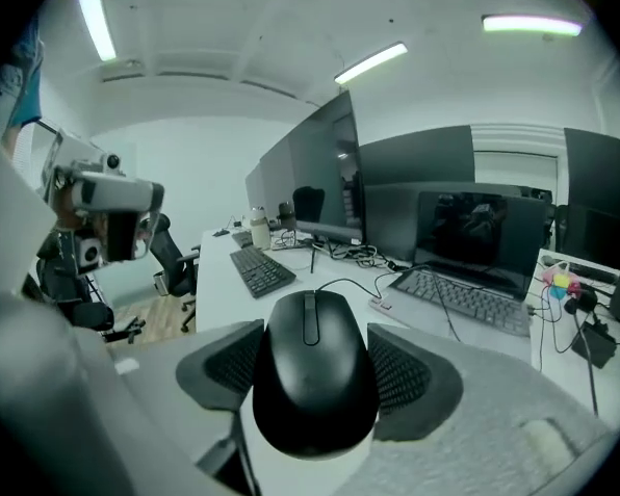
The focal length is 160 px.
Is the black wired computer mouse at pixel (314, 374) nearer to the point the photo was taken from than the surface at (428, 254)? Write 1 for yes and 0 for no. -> 1
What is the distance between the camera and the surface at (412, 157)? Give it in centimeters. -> 48.4 centimeters
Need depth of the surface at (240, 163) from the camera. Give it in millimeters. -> 2243 millimeters
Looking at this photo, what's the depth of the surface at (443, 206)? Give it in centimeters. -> 31.4 centimeters
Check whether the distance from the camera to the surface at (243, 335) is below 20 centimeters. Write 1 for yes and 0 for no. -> 1
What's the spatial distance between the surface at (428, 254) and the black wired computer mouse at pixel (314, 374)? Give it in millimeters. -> 448 millimeters
